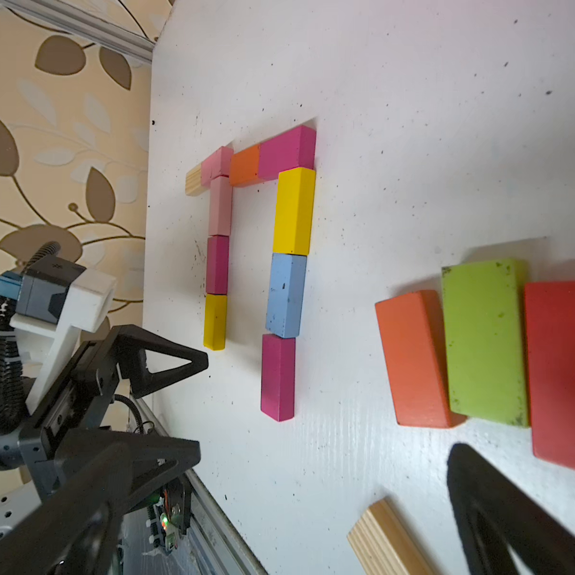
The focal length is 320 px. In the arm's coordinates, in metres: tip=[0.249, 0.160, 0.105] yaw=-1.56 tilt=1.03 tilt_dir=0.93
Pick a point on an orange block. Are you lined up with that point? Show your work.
Orange block: at (412, 358)
Spot straight below the gripper: (440, 412)
Offset right in the image ~ -0.012 m
Offset up in the image ~ 0.022 m
Image right, in the arm's axes = (cos(yaw), sin(yaw)) = (cos(-1.56), sin(-1.56)) = (0.011, -1.000)
Image up, in the arm's axes = (-sin(yaw), cos(yaw)) = (1.000, 0.011)
Move = offset right * image right + offset up * image up = -0.012 * (0.011, -1.000) + 0.022 * (1.000, 0.011) = (0.022, 0.012) m
Goal = tip + move = (0.249, 0.160) + (0.022, 0.012) = (0.271, 0.172) m
Distance to move = sqrt(0.022**2 + 0.012**2) = 0.025 m
Lined up (within 0.02 m)? 0.025 >= 0.02, so no
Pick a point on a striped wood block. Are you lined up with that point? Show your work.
Striped wood block: at (385, 543)
Spot straight below the gripper: (440, 412)
Offset right in the image ~ -0.034 m
Offset up in the image ~ -0.071 m
Image right, in the arm's axes = (cos(yaw), sin(yaw)) = (cos(-1.56), sin(-1.56)) = (0.011, -1.000)
Image up, in the arm's axes = (-sin(yaw), cos(yaw)) = (1.000, 0.011)
Move = offset right * image right + offset up * image up = -0.034 * (0.011, -1.000) + (-0.071) * (1.000, 0.011) = (-0.071, 0.033) m
Goal = tip + move = (0.249, 0.160) + (-0.071, 0.033) = (0.178, 0.193) m
Distance to move = sqrt((-0.071)**2 + 0.033**2) = 0.078 m
Lined up (within 0.02 m)? 0.078 >= 0.02, so no
